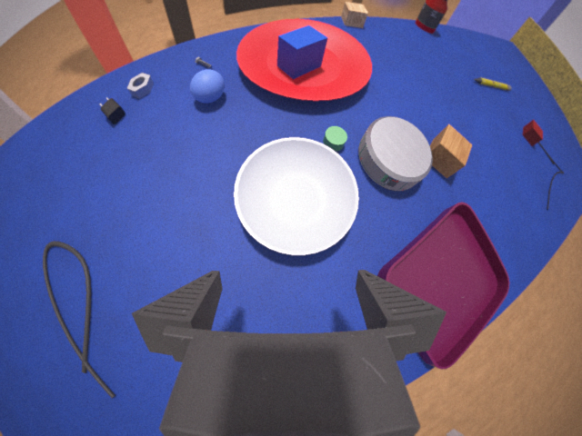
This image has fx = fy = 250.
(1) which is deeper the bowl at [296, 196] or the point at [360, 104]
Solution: The point at [360, 104]
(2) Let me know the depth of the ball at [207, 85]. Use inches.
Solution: Around 9.9 in
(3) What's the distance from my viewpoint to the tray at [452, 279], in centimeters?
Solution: Around 25.1 cm
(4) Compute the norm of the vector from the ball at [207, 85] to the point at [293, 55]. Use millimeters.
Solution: Around 109 mm
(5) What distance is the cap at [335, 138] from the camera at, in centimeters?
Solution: Around 26.8 cm
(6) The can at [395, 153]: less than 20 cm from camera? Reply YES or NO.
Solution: NO
